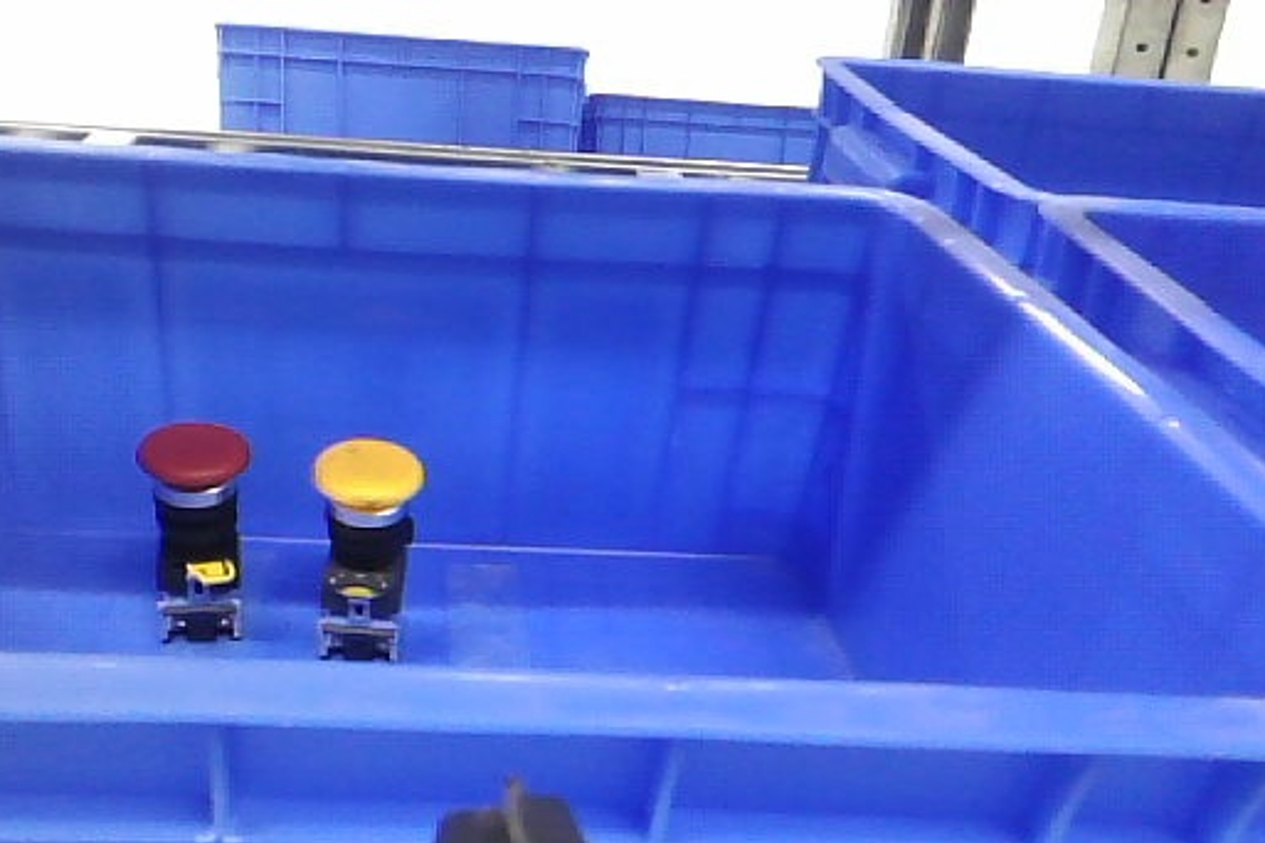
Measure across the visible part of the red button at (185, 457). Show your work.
Actual size: about 3.7 cm
Opposite edges: (136, 457), (250, 457)
Size in pixels = 250 - 136 = 114 px
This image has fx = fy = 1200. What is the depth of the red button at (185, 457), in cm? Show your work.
Depth = focal length * actual size / size in pixels = 1200 * 3.7 / 114 = 38.9 cm
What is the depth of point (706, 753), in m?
0.17
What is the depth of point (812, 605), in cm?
48.3
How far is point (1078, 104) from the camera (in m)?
0.68
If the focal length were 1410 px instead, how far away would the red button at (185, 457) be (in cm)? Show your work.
Depth = focal length * actual size / size in pixels = 1410 * 3.7 / 114 = 45.8 cm
